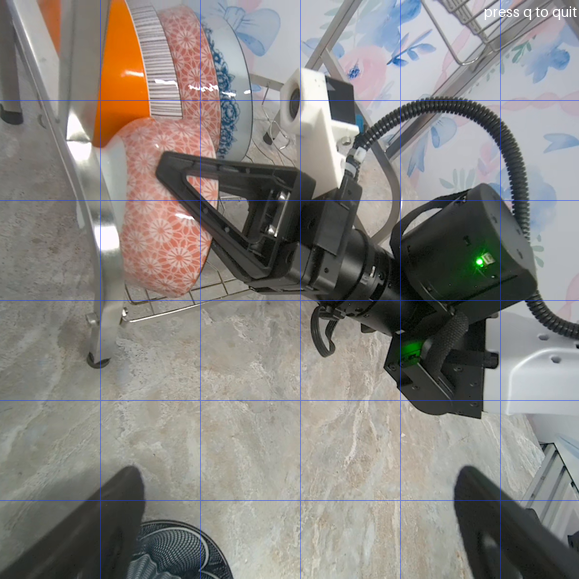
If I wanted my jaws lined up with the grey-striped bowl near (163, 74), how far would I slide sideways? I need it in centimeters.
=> Taken left-right from the claw, the grey-striped bowl near (163, 74) is located 9.8 centimetres to the left.
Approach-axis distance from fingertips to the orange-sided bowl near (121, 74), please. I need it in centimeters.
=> The along-axis distance from the fingertips to the orange-sided bowl near (121, 74) works out to 19.8 centimetres.
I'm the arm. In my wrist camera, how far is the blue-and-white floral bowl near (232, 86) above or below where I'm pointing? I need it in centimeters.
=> The gripper-frame vertical offset from the gripper line to the blue-and-white floral bowl near (232, 86) comes out to 11.4 centimetres up.
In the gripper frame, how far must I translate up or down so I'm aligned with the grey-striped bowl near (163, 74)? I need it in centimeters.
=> From the hand camera's perspective, the grey-striped bowl near (163, 74) is offset from the gripper centerline by 11.7 centimetres up.
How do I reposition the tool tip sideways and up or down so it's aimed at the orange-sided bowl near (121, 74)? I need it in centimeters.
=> In the wrist camera view, aligning the jaws with the orange-sided bowl near (121, 74) takes a move of 11.9 centimetres to the left and 11.5 centimetres up.
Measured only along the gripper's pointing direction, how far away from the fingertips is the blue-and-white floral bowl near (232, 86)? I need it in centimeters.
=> The remaining forward travel before the fingers are even with the blue-and-white floral bowl near (232, 86) is 26.2 centimetres.
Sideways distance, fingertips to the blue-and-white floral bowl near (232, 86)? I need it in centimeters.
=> With respect to the gripper tips, the lateral displacement of the blue-and-white floral bowl near (232, 86) is 5.6 centimetres to the left.
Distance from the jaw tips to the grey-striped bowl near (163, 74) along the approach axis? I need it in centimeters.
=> In the pointing direction, the distance still to close between the jaws and the grey-striped bowl near (163, 74) is 21.8 centimetres.
